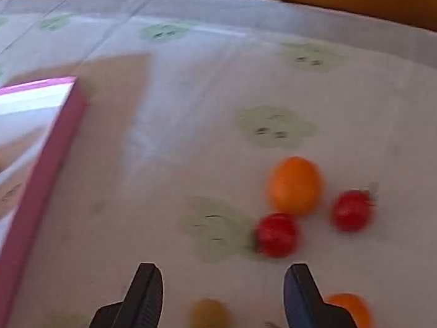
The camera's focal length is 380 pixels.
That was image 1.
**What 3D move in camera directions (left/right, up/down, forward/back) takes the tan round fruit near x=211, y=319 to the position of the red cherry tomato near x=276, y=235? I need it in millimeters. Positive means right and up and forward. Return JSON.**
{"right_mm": 38, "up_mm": 43, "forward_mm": 25}

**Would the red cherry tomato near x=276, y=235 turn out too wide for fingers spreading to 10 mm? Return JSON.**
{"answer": true}

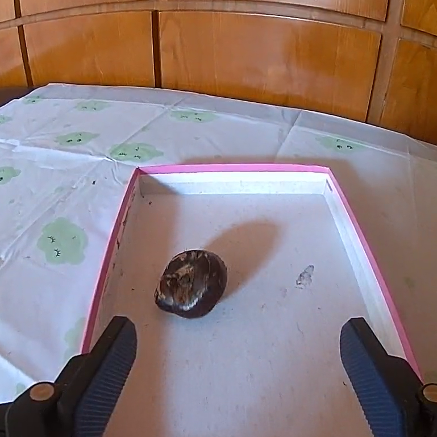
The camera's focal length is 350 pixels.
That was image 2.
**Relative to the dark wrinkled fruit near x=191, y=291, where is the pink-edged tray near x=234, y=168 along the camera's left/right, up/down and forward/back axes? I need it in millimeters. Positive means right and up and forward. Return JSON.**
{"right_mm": 26, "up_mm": 95, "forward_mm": 110}

